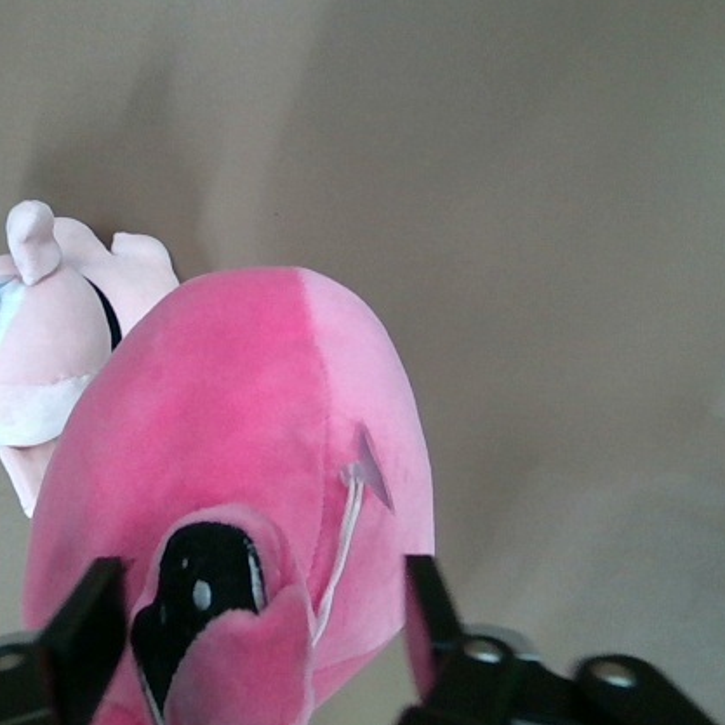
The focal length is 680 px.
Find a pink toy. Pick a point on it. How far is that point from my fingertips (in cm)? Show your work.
Where the fingertips would meet: pixel (264, 581), depth: about 16.4 cm
Pink toy: pixel (240, 456), depth: about 16.2 cm
Forward = object depth - fingertip depth = 16.2 - 16.4 = -0.2 cm
Right of the fingertips: about -0.5 cm
Down from the fingertips: about -3.1 cm
Distance = sqrt(forward^2 + right^2 + down^2) = sqrt((-0.2)^2 + (-0.5)^2 + (-3.1)^2) = 3.1 cm
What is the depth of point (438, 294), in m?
0.505
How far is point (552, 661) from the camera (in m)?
0.643
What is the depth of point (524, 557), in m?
0.597
